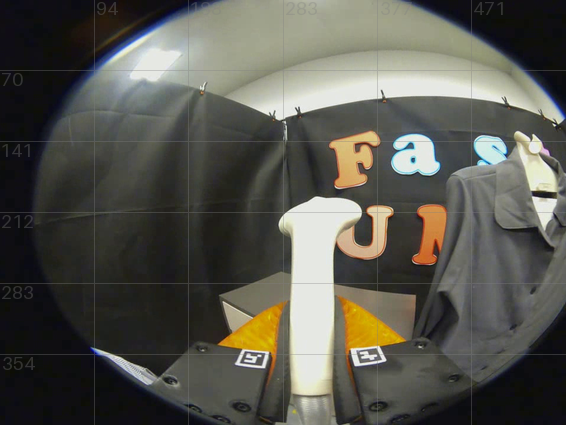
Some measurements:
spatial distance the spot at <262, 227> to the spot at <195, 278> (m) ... 0.536
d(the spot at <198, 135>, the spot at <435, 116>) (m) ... 1.315
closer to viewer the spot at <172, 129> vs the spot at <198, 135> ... spot at <172, 129>
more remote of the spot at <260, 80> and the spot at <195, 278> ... spot at <260, 80>
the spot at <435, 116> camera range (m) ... 0.731
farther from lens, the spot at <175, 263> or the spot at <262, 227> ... spot at <262, 227>
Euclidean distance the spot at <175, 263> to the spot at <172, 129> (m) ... 0.659
